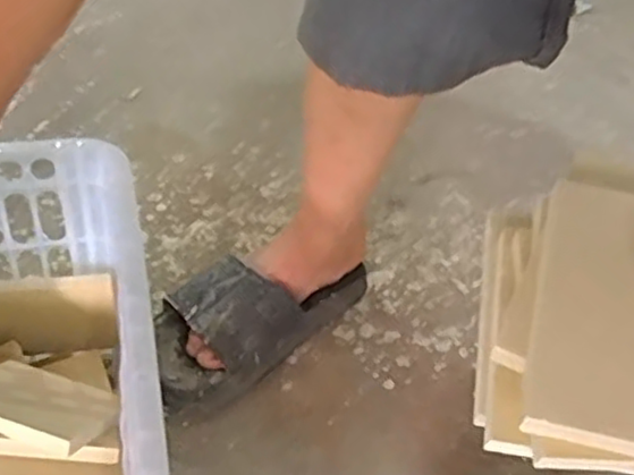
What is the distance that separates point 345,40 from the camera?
511 mm

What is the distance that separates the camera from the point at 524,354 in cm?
26.2

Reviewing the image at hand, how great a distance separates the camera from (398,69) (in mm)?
514

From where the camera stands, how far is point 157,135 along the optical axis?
0.924 meters

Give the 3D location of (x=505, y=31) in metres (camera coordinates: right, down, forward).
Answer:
(0.119, -0.128, 0.523)

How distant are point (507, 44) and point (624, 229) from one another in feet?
0.897

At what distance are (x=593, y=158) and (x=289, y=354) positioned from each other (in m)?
0.503

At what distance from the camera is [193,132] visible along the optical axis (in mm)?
937

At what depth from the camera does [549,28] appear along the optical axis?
0.549 metres

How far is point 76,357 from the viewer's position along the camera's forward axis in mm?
597

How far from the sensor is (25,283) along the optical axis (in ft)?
1.844

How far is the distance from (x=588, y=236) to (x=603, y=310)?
0.030m

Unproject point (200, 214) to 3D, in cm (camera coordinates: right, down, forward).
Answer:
(-12.3, -2.1, 81.6)

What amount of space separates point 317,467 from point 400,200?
14.48 inches

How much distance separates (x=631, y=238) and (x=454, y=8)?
0.252 m

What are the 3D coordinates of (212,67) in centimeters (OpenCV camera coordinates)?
(-13.8, -21.7, 104.9)

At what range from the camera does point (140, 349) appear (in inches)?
15.62
